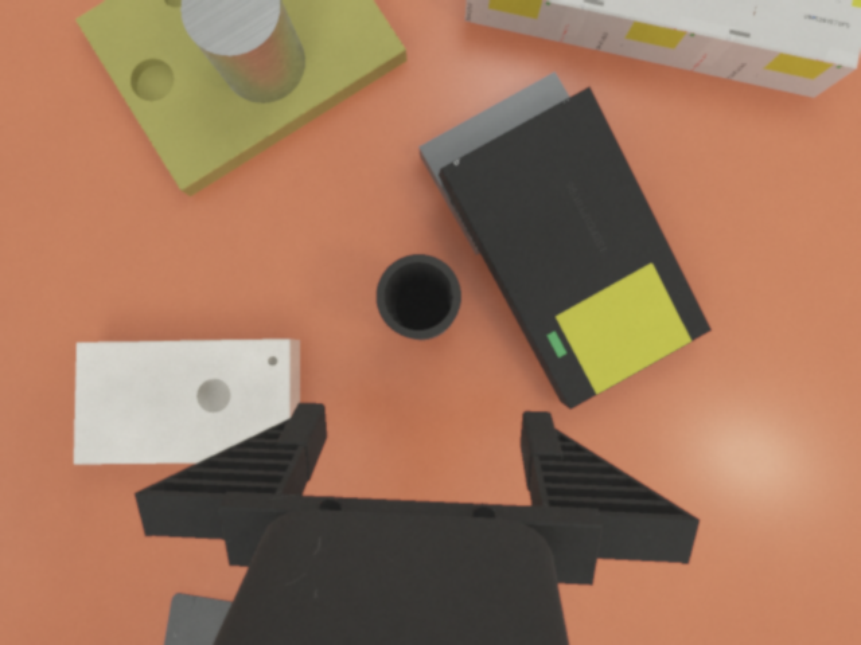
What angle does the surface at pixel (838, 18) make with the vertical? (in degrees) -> 90 deg
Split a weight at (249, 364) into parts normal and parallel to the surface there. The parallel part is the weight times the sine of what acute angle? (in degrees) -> 0 deg
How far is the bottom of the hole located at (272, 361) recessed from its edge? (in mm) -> 5 mm
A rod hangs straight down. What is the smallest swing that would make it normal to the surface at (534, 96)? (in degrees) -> 0 deg
